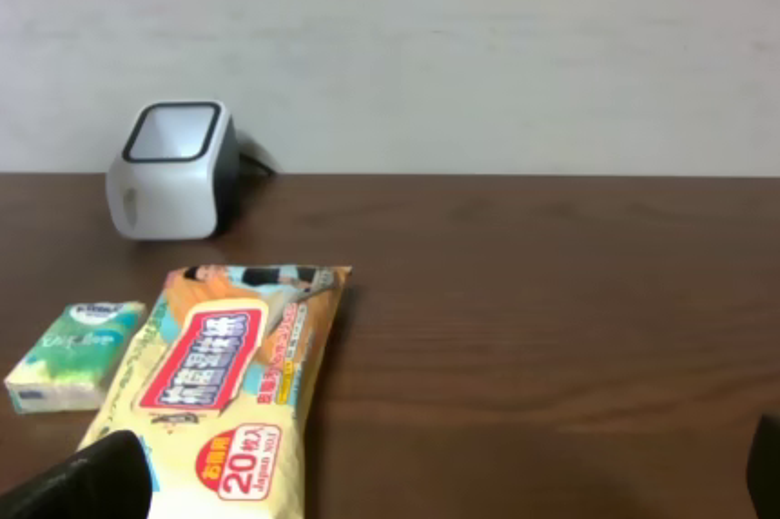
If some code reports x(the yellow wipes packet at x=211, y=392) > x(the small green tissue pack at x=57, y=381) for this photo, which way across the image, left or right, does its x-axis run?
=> Right.
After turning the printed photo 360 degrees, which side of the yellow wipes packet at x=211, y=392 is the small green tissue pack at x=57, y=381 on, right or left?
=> Left.
